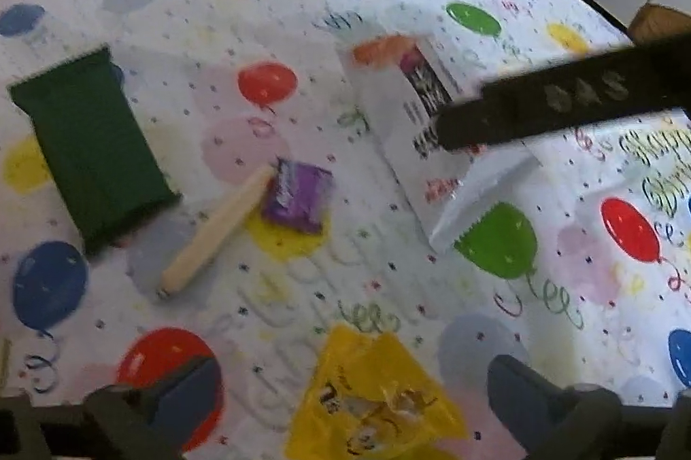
The yellow snack wrapper @ (373, 402) is approximately 6 cm in width.
Comparing how far the yellow snack wrapper @ (373, 402) and the small purple candy packet are from the camera, the farther is the small purple candy packet.
Relative to the camera, the beige snack stick sits at a depth of 23 cm.
The breadth of the small purple candy packet is about 3 cm.
